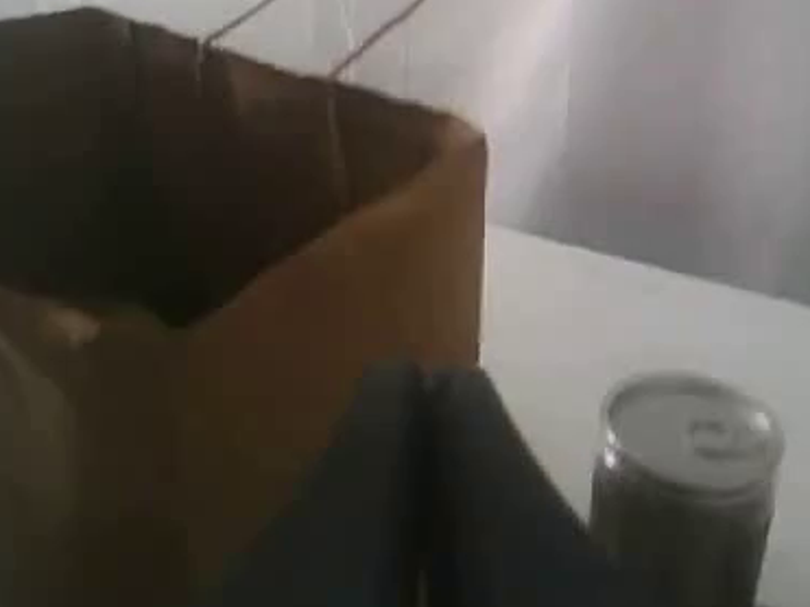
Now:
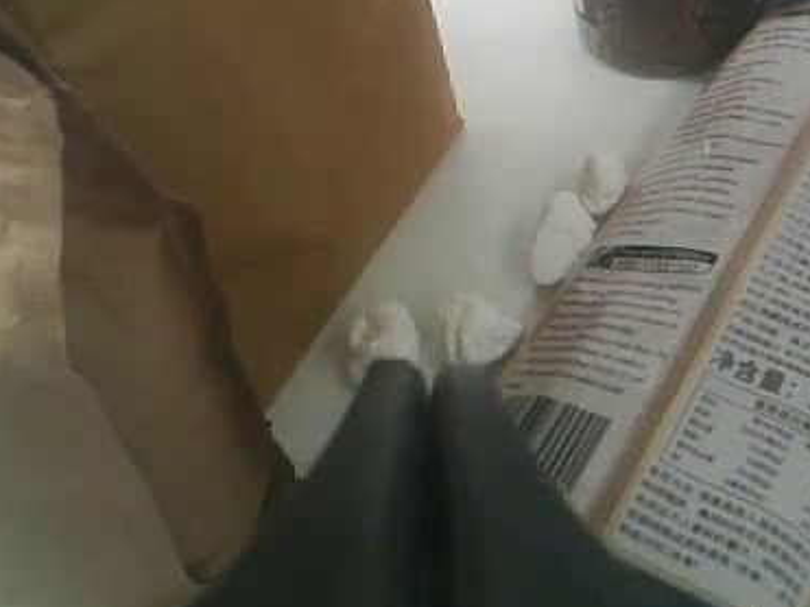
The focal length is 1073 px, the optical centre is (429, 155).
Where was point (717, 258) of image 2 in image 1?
out of view
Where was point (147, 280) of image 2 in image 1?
out of view
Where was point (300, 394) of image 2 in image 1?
out of view
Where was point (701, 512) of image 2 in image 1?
out of view
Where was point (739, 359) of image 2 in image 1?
out of view
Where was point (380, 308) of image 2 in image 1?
out of view
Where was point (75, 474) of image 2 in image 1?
out of view
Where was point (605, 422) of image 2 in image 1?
out of view
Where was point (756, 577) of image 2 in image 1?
out of view
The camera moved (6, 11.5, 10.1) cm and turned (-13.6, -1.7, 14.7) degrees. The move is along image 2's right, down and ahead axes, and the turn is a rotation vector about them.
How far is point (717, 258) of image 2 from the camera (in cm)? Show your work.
In image 1: out of view, so can't triangulate
Estimated depth ≈ 28.8 cm
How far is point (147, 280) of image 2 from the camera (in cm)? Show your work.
In image 1: out of view, so can't triangulate
Estimated depth ≈ 21.4 cm
